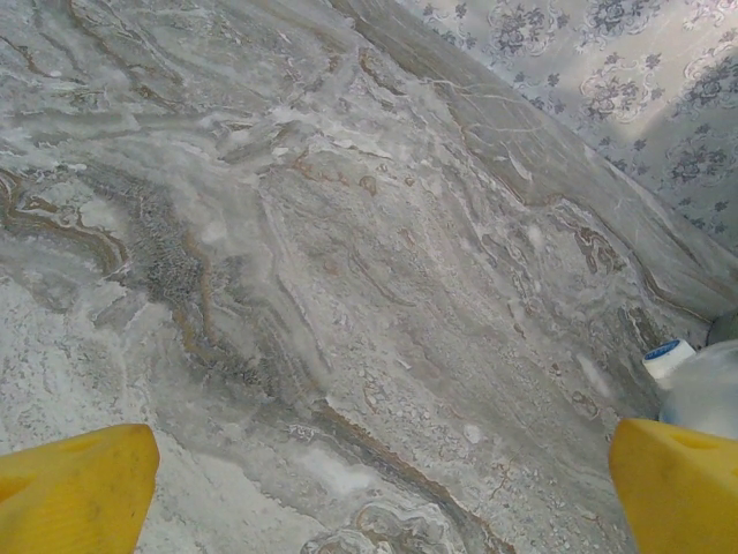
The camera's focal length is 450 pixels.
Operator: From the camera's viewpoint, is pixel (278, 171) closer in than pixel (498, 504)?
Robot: no
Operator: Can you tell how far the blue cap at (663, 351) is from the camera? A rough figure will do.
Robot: 293 mm
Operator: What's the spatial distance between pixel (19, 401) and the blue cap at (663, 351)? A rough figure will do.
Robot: 347 mm
